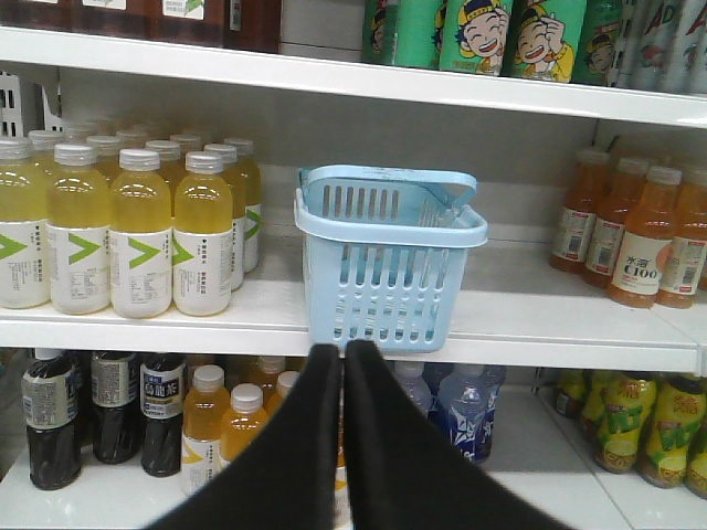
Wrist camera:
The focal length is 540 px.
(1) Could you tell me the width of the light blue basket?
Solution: 16.1 centimeters
